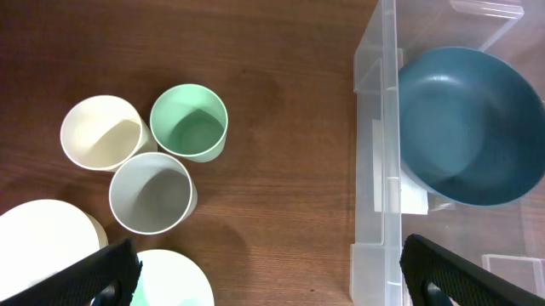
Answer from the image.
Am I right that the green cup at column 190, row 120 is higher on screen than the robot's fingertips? yes
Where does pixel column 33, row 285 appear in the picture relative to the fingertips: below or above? below
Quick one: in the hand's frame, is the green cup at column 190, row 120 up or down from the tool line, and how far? 4.4 centimetres down
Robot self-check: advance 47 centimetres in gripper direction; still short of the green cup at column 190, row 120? no
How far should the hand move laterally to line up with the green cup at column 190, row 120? 10.5 centimetres to the left
